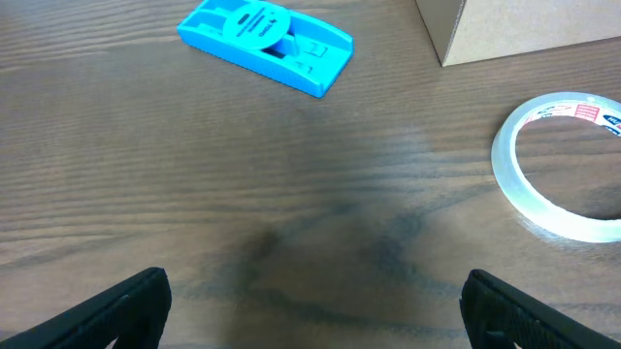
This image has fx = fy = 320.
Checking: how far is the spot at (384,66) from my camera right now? 239 millimeters
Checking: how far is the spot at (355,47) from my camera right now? 251 millimeters
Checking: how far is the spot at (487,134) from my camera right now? 205 millimeters
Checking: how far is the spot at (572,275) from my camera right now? 165 millimeters
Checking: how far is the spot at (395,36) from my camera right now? 251 millimeters
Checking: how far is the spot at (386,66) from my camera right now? 239 millimeters
